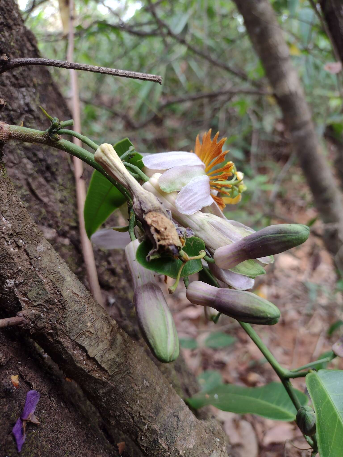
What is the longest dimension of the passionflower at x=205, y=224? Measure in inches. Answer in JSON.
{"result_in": 2.3}
